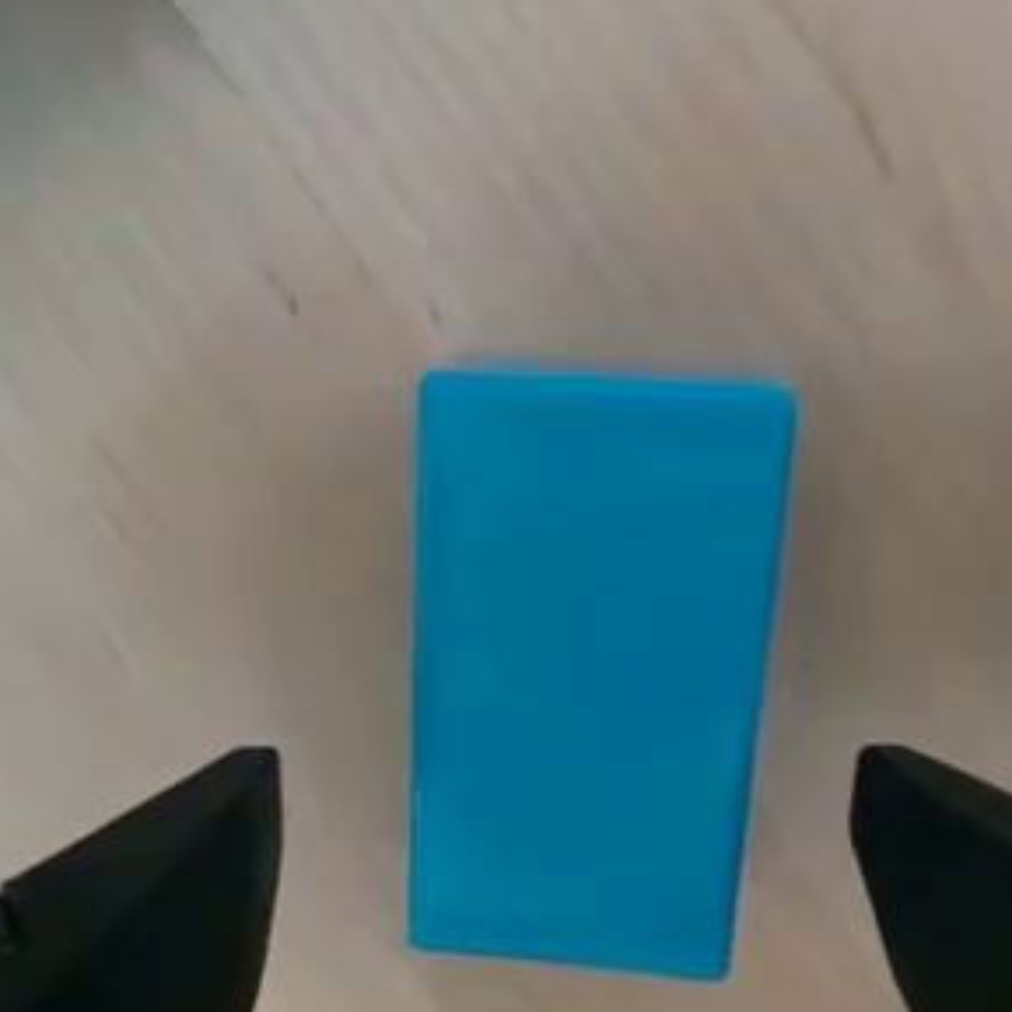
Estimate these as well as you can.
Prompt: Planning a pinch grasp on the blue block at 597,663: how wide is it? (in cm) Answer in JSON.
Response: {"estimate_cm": 3.3}

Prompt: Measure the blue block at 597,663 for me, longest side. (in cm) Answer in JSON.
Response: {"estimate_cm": 5.8}

